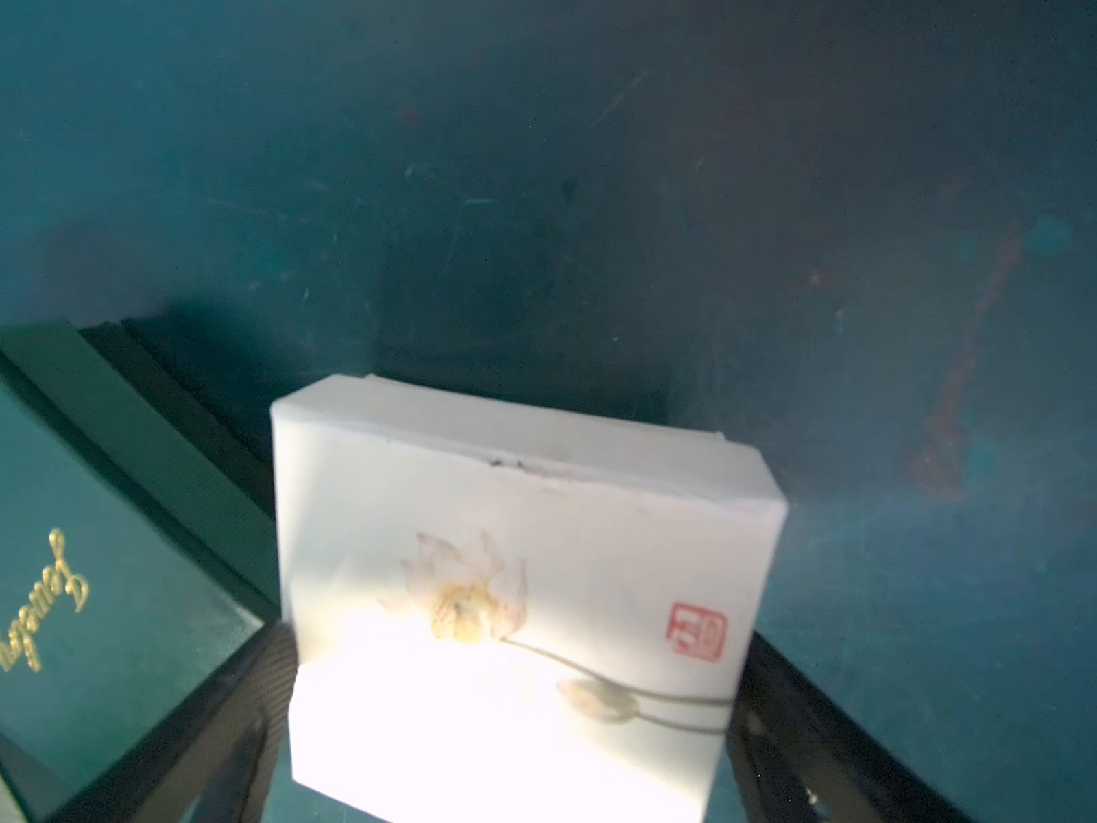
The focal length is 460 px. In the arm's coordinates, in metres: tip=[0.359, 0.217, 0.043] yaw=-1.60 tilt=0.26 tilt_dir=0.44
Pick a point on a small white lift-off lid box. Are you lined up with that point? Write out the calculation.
Small white lift-off lid box: pixel (516, 570)
Spot straight below the gripper: (492, 660)
Error right in the picture ≈ 0.005 m
Error up in the picture ≈ 0.026 m
Picture right, in the arm's axes = (cos(yaw), sin(yaw)) = (cos(-1.60), sin(-1.60)) = (-0.029, -1.000)
Picture up, in the arm's axes = (-sin(yaw), cos(yaw)) = (1.000, -0.029)
Move = error right × picture right + error up × picture up = 0.005 × (-0.029, -1.000) + 0.026 × (1.000, -0.029) = (0.026, -0.006) m
Goal = tip + move = (0.359, 0.217) + (0.026, -0.006) = (0.385, 0.211) m
Distance to move = √(0.026² + (-0.006)²) = 0.027 m
Lined up (within 0.02 m)? 0.027 ≥ 0.02, so no
